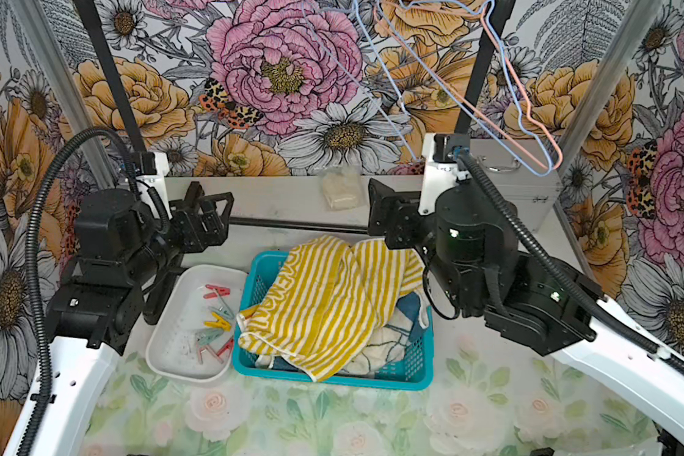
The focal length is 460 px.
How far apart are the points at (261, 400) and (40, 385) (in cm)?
51.0
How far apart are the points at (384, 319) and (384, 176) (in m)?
0.528
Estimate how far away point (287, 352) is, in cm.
77.9
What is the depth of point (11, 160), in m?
0.879
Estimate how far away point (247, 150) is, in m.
1.201
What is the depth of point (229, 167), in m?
1.253
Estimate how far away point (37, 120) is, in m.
0.956
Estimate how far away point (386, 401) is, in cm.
86.9
